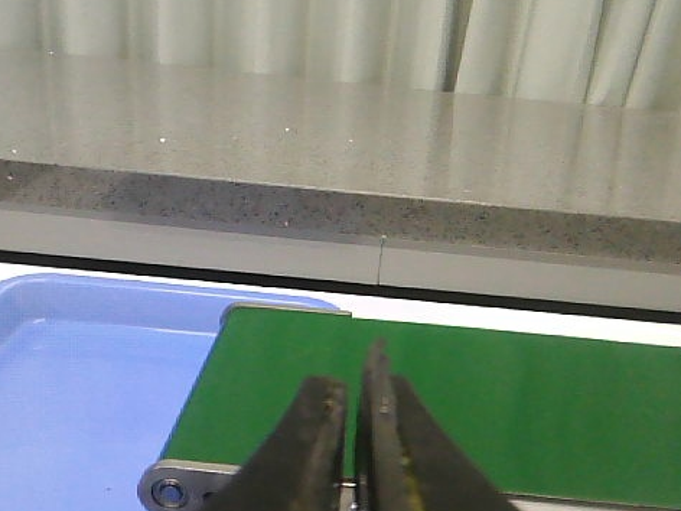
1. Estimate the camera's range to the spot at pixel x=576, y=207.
60.3 cm
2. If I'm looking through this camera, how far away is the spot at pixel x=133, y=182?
60.4 cm
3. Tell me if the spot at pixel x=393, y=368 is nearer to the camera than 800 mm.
Yes
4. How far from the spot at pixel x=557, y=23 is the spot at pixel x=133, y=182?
75.7 cm
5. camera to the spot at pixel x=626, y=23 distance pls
108.4 cm
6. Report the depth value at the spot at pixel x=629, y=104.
113.1 cm
